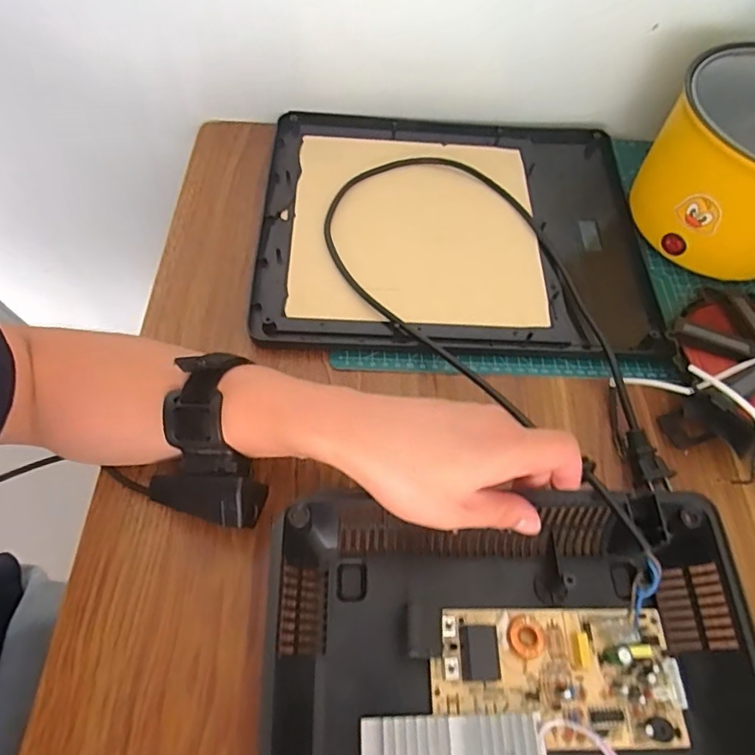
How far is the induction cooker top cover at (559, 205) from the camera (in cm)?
49.1
